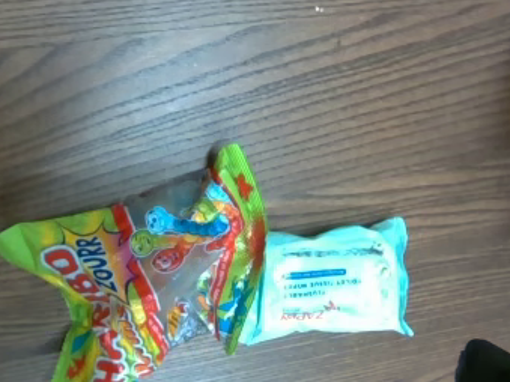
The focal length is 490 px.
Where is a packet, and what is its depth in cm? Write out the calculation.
Pixel: (334, 275)
Edges: (321, 234), (326, 330)
Span in the image = √((326 − 321)² + (330 − 234)²) = 96 px
Real span ≈ 6.6 cm
Distance = focal length × real span ÷ span in the image = 490 × 6.6 ÷ 96 = 33.7 cm
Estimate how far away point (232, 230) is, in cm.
31.0
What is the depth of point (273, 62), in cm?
33.7
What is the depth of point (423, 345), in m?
0.391
